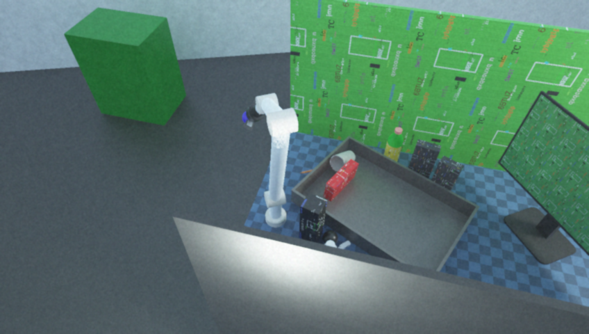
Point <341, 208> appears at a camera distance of one hundred fifty-three centimetres.
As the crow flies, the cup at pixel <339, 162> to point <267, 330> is seventy-four centimetres.
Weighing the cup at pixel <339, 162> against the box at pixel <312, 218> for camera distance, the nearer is the box.
